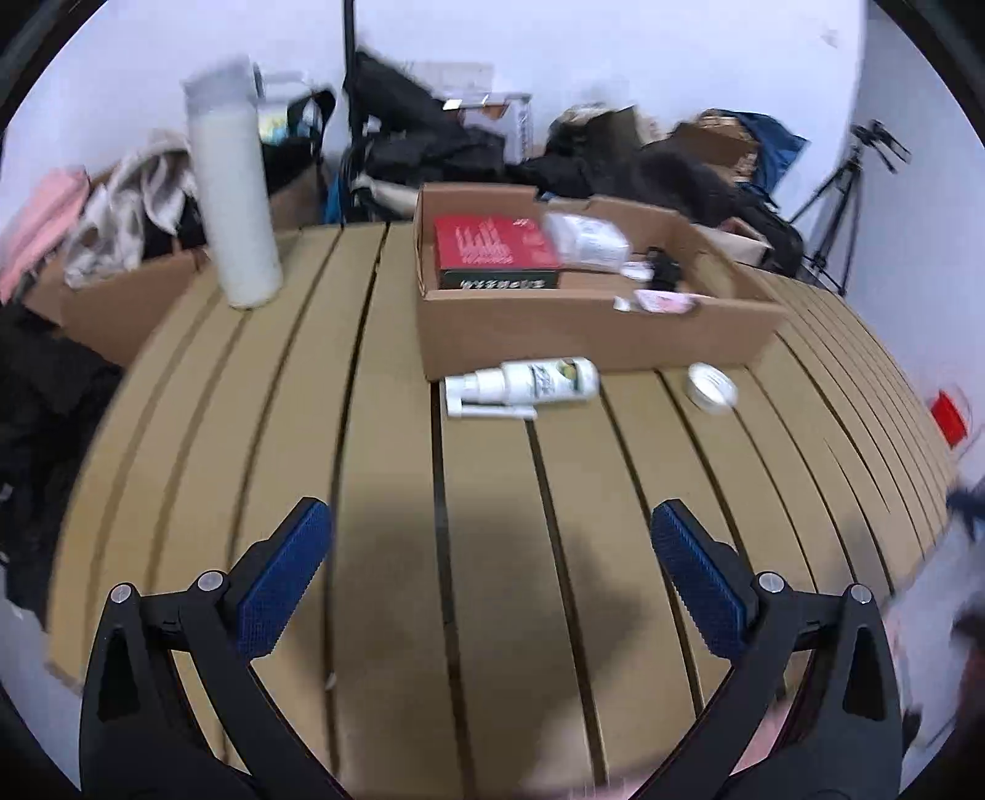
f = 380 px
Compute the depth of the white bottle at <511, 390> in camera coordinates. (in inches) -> 9.0 inches
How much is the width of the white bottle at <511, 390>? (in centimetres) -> 3.5 centimetres
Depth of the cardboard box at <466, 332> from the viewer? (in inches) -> 8.8 inches
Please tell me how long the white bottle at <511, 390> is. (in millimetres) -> 96 millimetres
